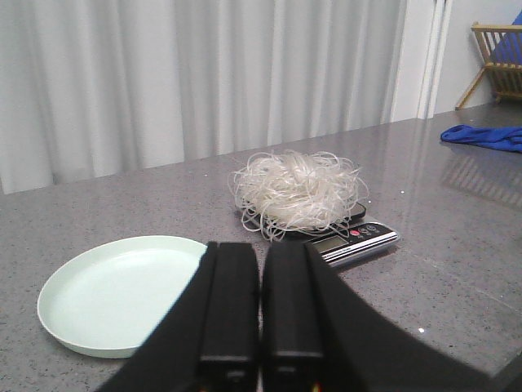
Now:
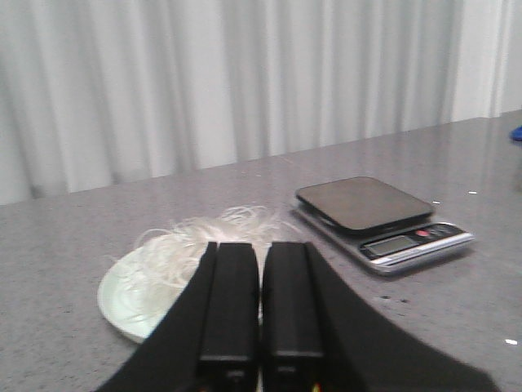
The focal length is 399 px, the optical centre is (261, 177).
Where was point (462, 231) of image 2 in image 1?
[389, 230]
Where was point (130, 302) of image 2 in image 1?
[70, 312]
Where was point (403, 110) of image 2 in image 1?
[345, 111]
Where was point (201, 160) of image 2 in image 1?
[148, 159]
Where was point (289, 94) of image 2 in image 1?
[236, 94]
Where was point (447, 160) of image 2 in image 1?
[383, 160]
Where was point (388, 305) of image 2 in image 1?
hidden
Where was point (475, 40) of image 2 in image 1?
[411, 45]
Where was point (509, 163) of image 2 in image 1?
[437, 163]
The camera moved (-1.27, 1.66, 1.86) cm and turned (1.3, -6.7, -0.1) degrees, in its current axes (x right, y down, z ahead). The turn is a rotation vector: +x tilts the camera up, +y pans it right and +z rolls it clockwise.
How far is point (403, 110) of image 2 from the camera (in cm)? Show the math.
Match in image 1: (345, 111)
Lens distortion: small
Without the rotation = (345, 111) rotated by (-1.3, 6.7, 0.1) degrees = (395, 118)
Parallax in x = 395 - 403 = -8 px, too small to triangulate
Depth ≈ 102.3 cm
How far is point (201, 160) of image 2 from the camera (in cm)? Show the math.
Match in image 1: (148, 159)
Lens distortion: small
Without the rotation = (148, 159) rotated by (-1.3, 6.7, 0.1) degrees = (197, 168)
Parallax in y = 168 - 160 = 8 px, too small to triangulate
Depth ≈ 80.9 cm
